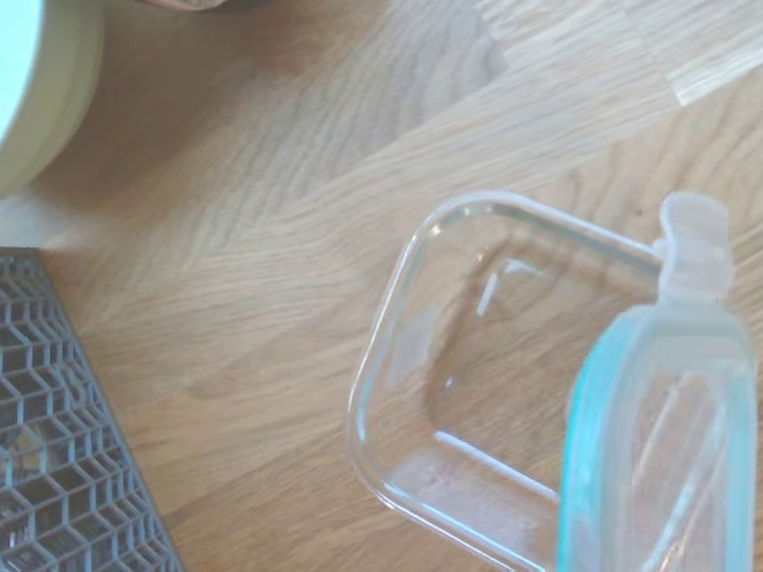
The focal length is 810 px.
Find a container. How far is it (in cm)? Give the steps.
Pixel: (509, 288)
Edge pixels: (357, 377), (753, 386)
Span in pixels = sqrt((753 - 357)^2 + (386 - 377)^2) = 396 px
True span: about 16.6 cm
Depth = focal length * true span / span in pixels = 810 * 16.6 / 396 = 34.0 cm
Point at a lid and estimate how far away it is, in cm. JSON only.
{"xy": [659, 469], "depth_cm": 32.5}
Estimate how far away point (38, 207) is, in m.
0.432
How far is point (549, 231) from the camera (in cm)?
34.4
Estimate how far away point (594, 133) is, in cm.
33.8
